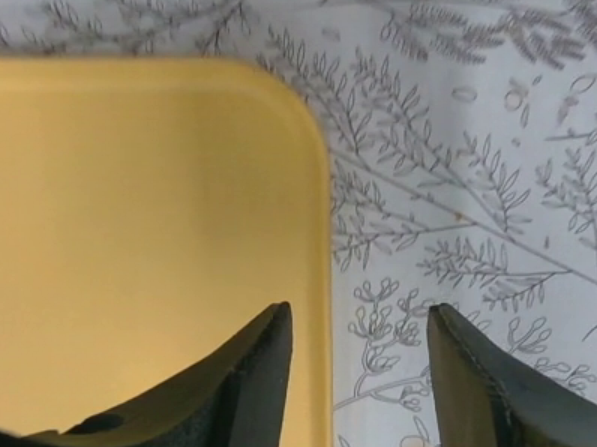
what is distance of the surface at (339, 384) to the camera
(in centimetres) Answer: Maybe 21.9 cm.
I'd like the distance from the camera to the surface at (396, 78). (in centimetres) Answer: About 19.0 cm from the camera.
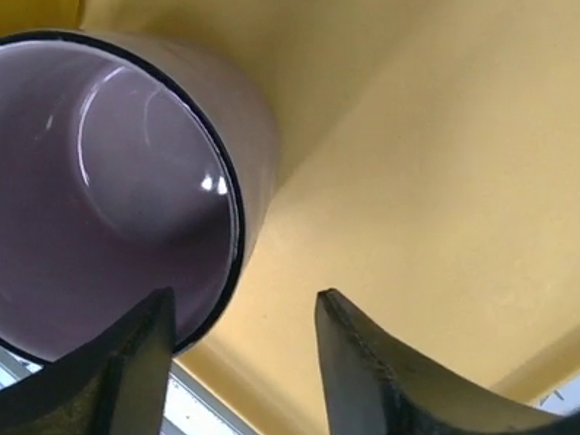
what is distance of the surface at (473, 372) to the camera
(in centimetres) Answer: Maybe 23.0 cm.
I'd like the distance from the camera to the surface at (566, 126). (in centimetres) Answer: About 19.8 cm from the camera.
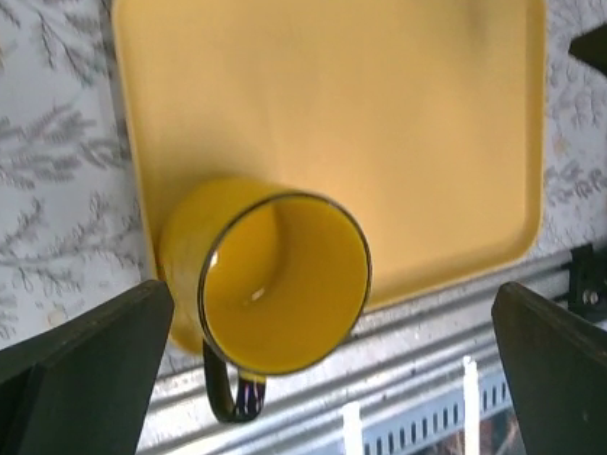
what is distance of the surface at (34, 328) to the camera
(in centimetres) Answer: Maybe 29.8 cm.
I'd like the distance from the camera to the surface at (593, 258). (in centimetres) Answer: About 49.8 cm from the camera.
